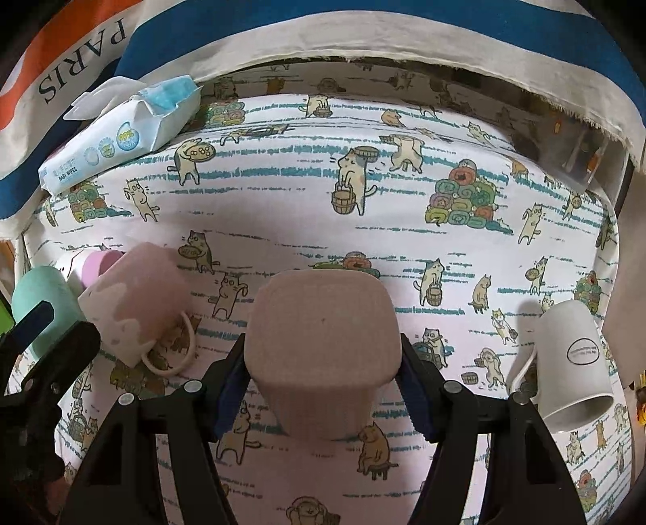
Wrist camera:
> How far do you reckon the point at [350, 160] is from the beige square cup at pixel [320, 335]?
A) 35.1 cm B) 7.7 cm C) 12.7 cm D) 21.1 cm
C)
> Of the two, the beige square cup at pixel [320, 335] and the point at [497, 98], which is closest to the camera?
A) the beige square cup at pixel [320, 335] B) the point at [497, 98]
A)
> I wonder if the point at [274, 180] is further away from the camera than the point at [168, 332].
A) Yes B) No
B)
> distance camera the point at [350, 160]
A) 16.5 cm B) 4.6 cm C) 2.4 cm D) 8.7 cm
A)
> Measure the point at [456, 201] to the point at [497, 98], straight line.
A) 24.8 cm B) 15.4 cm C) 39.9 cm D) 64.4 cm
A)
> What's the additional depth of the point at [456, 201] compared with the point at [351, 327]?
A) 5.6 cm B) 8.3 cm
B)
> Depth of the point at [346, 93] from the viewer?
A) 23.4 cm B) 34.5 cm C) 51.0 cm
A)
